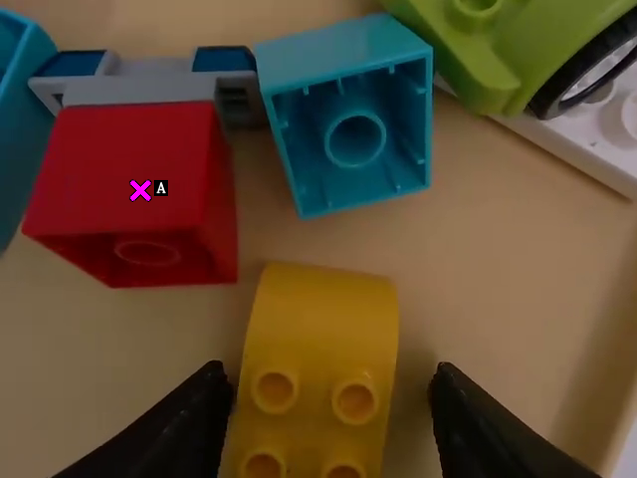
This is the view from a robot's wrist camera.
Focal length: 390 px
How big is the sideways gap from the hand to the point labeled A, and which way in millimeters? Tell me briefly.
Best guess: 33 mm to the left.
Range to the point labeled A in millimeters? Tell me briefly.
About 67 mm from the camera.
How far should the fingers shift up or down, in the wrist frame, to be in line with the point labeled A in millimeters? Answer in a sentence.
Move 51 mm up.
